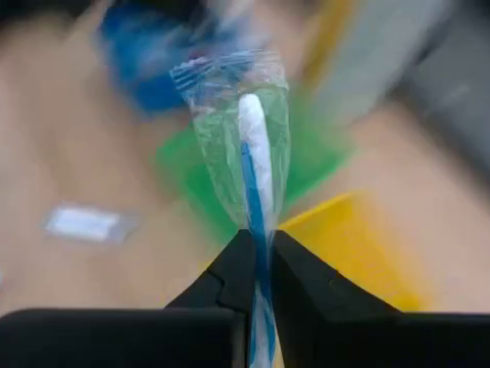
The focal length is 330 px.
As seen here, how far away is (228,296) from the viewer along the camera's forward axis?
63 millimetres

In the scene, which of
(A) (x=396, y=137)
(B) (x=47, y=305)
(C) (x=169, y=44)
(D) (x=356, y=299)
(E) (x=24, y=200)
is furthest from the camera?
(A) (x=396, y=137)

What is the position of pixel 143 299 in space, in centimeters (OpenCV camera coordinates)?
(-9.0, 10.3, 28.9)

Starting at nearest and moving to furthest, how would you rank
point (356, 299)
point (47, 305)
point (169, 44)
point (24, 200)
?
point (356, 299) → point (47, 305) → point (24, 200) → point (169, 44)

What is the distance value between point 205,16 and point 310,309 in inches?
12.40

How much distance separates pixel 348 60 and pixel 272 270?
0.963 feet

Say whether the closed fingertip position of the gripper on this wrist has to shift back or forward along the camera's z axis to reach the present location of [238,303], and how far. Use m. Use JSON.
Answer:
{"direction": "back", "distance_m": 0.050}

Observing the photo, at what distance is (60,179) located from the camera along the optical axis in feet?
1.090

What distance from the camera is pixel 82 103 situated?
379 mm

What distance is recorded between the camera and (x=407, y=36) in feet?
0.989

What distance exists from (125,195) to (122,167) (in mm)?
34

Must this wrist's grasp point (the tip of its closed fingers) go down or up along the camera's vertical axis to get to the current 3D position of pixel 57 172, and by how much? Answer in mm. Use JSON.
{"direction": "up", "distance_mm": 31}

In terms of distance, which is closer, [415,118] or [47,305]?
[47,305]

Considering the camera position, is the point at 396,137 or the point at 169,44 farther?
the point at 396,137

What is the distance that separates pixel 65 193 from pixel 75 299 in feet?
0.351

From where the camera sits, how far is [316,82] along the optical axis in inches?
14.76

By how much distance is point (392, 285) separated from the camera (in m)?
0.300

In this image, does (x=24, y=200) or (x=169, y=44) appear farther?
(x=169, y=44)

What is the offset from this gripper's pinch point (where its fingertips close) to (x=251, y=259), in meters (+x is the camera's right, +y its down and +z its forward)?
(-0.006, 0.000, -0.028)

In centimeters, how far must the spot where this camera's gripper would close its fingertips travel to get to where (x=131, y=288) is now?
22.6

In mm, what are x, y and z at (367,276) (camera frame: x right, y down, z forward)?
(113, 86, 309)

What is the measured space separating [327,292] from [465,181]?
0.409m

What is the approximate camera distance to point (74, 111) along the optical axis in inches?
14.68

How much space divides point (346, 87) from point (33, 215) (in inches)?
13.56

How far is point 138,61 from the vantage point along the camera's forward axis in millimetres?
349

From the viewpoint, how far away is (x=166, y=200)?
0.336 metres

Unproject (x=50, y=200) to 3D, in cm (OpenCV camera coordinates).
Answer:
(-19.3, 1.7, 32.0)
